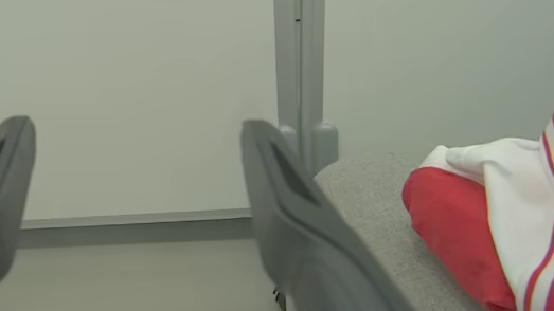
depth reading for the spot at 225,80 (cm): 87.7
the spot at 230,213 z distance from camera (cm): 98.7
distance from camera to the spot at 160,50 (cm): 83.5
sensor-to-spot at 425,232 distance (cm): 41.7
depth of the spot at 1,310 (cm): 83.9
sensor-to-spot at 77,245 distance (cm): 99.7
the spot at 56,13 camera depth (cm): 77.6
